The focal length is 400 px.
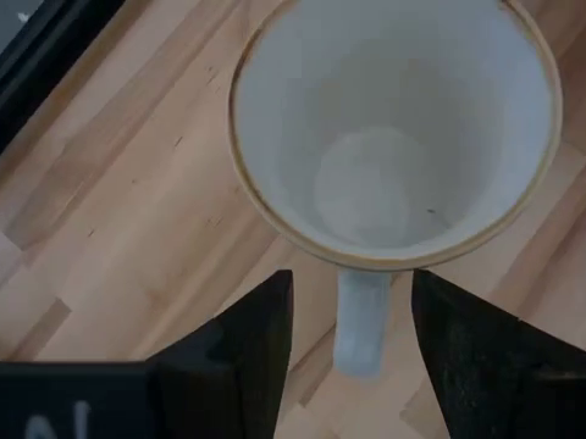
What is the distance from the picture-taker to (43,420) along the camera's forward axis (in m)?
0.036

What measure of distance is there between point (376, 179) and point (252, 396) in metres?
0.096

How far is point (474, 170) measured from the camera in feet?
0.401

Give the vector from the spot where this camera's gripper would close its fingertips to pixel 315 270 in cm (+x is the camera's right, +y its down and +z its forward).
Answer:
(-0.5, 0.9, 12.1)

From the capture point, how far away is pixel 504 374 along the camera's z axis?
61 mm

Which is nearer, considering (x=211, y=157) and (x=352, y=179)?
(x=352, y=179)

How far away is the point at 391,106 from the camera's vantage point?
13.8 cm

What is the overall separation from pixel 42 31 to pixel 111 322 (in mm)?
190

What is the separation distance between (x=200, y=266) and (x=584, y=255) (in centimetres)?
21.7

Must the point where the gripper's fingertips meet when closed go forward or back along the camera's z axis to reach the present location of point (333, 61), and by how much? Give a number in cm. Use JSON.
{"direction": "forward", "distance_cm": 2.2}

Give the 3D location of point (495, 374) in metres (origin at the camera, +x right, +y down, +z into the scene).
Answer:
(0.034, 0.027, 0.064)

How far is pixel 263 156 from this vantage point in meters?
0.123

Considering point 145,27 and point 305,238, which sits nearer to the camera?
point 305,238

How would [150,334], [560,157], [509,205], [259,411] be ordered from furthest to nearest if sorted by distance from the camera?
[150,334] > [560,157] > [509,205] > [259,411]

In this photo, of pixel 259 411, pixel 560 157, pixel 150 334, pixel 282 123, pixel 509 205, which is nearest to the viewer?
pixel 259 411

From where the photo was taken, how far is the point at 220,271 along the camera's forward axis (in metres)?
0.239

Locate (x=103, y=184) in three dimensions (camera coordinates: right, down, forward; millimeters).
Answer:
(-120, -22, 260)

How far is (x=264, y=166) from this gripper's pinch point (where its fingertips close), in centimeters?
4.8

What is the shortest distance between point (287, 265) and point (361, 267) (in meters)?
0.130

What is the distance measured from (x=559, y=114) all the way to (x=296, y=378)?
0.604 feet

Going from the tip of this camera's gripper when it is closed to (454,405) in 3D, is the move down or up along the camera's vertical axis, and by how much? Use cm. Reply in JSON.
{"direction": "down", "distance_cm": 1.9}

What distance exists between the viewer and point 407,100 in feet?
0.445

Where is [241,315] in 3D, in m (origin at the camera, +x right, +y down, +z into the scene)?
(-0.010, 0.019, 0.077)

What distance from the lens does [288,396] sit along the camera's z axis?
0.730ft

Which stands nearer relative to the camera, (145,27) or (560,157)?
(560,157)

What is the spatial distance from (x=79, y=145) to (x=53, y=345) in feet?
0.416

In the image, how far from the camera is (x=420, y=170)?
0.449 ft
